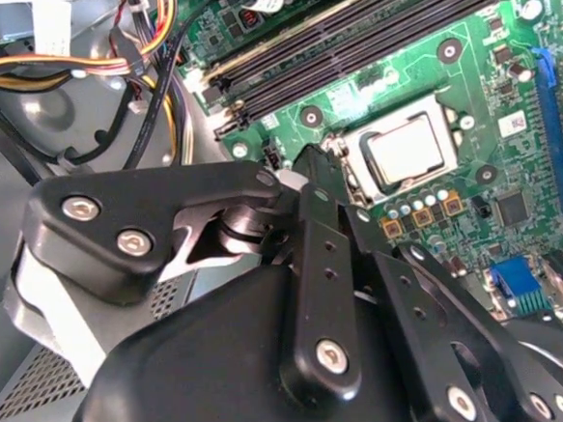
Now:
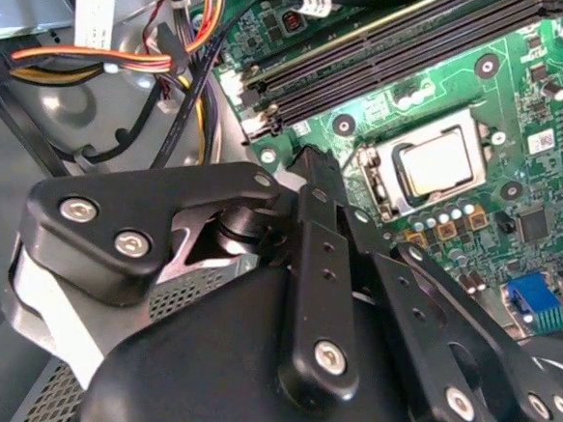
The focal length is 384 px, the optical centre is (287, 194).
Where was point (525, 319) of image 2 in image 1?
[509, 303]
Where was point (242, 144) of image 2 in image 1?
[215, 140]
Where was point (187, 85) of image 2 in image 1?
[153, 85]
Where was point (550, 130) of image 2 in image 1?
[521, 112]
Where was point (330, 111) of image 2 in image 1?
[296, 103]
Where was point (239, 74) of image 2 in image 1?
[202, 72]
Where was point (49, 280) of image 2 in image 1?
on the gripper
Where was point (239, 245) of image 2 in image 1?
moved
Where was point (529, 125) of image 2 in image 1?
[498, 107]
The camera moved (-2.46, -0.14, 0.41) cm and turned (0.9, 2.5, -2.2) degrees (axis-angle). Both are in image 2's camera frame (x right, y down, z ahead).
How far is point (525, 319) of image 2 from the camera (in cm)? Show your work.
Same point in image 1: (509, 303)
Lens distortion: small
With the camera's turn undone = (509, 303) rotated by (-0.9, -2.5, 2.2) degrees = (484, 315)
Shift in x = 484 − 525 = -41 px
Pixels from centre = 484 − 287 = 197 px
Depth = (focal length × move right − pixels from centre × move ahead) / shift = (384 × (-2.46) − 197 × 0.41) / (-41) = (-944.64 − 80.77) / (-41) = -1025.41 / (-41) = 25.0 cm
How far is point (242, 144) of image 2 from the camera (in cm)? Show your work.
Same point in image 1: (215, 140)
Lens distortion: small
With the camera's turn undone = (215, 140) rotated by (-0.9, -2.5, 2.2) degrees = (200, 143)
Shift in x = 200 − 242 = -42 px
Pixels from centre = 200 − 287 = -87 px
Depth = (focal length × move right − pixels from centre × move ahead) / shift = (384 × (-2.46) − (-87) × 0.41) / (-42) = (-944.64 − (-35.67)) / (-42) = -908.97 / (-42) = 21.6 cm
